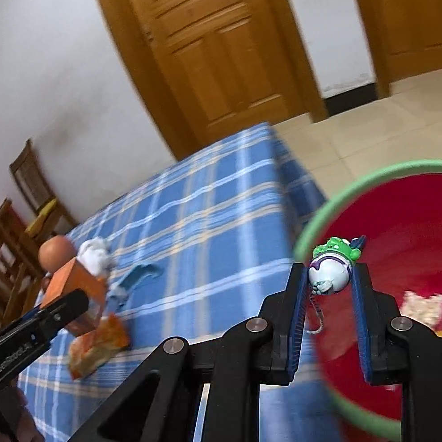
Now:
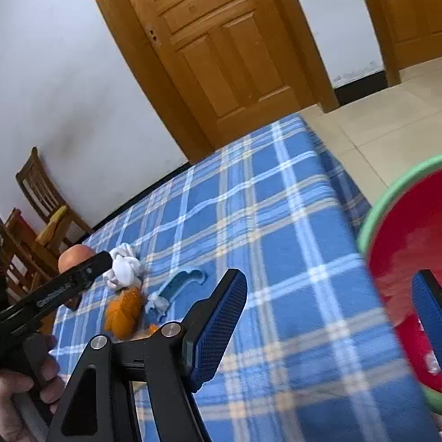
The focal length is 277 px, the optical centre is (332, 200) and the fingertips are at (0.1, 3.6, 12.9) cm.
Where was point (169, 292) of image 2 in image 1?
[128, 283]
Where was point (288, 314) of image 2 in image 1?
[218, 310]
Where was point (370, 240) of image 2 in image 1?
[311, 246]
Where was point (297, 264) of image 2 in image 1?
[236, 265]
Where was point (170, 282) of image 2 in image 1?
[129, 274]
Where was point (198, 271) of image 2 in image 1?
[152, 265]
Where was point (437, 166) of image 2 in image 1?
[389, 176]
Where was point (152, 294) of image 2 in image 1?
[113, 284]
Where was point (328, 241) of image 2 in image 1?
[265, 245]
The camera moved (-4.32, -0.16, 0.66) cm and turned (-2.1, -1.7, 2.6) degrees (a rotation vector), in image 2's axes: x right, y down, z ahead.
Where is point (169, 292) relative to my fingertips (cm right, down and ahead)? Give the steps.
Same point in image 1: (128, 283)
Lens distortion: too large to triangulate
Estimated depth ≈ 22.2 cm
Right of the camera ≈ -15.6 cm
Down from the camera ≈ 8.8 cm
Offset = (right, down, depth) - fingertips = (-15.6, 8.8, 22.2) - (0.1, 3.6, 12.9) = (-15.7, 5.2, 9.3) cm
Between the fingers? no
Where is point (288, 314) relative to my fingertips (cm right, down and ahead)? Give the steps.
Same point in image 1: (218, 310)
Lens distortion: too large to triangulate
Estimated depth ≈ 18.3 cm
Right of the camera ≈ -3.1 cm
Down from the camera ≈ 8.1 cm
Offset = (right, down, depth) - fingertips = (-3.1, 8.1, 18.3) - (0.1, 3.6, 12.9) = (-3.2, 4.5, 5.4) cm
Between the fingers? no
